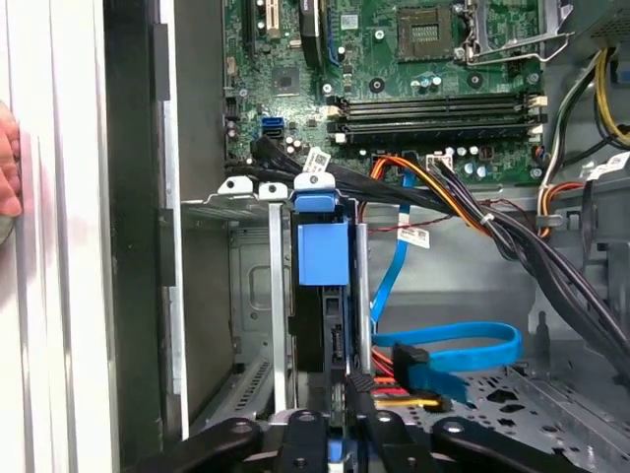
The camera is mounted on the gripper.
Q: how far away is point x=481, y=268 from the camera in this shot
(Unit: cm) Number only.
A: 31.7
Q: depth from camera for point x=84, y=135
(Unit: cm) Number only.
A: 34.1
Q: Am I right that point x=68, y=325 is closer to the camera than point x=218, y=349, or not?
A: No.
Q: How far is point x=478, y=373 from where the picture was taken? (Unit: cm) Number only.
A: 31.2
Q: Looking at this photo, what's the depth of point x=604, y=255? (Unit: cm) Number only.
A: 29.0
Q: Depth to point x=349, y=154, please. (Unit: cm) Number only.
A: 30.3
